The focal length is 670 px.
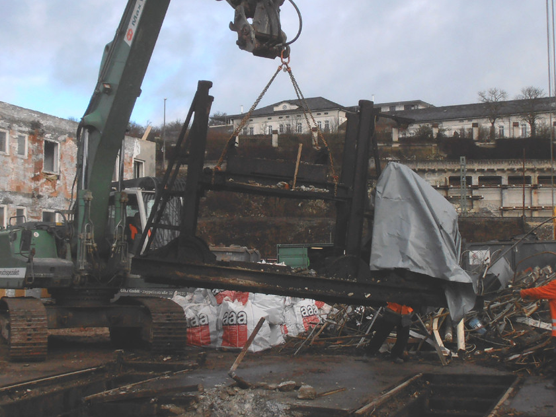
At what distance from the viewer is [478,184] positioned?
179 ft

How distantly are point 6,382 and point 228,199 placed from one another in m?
38.4

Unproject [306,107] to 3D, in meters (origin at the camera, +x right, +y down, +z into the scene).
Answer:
(0.29, -1.03, 6.77)

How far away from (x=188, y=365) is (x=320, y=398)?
2.40 meters

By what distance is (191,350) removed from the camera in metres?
11.3

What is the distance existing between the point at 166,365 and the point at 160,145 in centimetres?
5278

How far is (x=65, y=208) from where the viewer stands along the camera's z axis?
30438mm

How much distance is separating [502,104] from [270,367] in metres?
68.8

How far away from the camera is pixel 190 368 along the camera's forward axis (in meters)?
8.87

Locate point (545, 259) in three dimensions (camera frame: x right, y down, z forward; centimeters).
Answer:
(702, 133, 1754)

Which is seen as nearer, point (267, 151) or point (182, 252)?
point (182, 252)

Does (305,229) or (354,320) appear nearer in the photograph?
(354,320)

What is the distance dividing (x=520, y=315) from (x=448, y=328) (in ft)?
5.40

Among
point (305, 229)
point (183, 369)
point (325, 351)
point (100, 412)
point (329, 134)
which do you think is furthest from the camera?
point (329, 134)

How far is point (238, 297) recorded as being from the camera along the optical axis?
12.1 meters

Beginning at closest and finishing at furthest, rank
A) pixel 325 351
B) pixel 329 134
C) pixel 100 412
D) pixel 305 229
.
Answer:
1. pixel 100 412
2. pixel 325 351
3. pixel 305 229
4. pixel 329 134

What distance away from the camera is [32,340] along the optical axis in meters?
9.17

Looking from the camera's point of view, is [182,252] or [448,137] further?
[448,137]

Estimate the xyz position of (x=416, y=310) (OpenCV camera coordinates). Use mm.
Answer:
(1627, 1190, 7861)

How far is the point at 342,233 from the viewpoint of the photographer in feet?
23.5

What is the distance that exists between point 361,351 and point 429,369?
216 cm

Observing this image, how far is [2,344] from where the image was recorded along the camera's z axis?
10075mm

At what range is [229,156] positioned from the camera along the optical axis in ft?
21.7
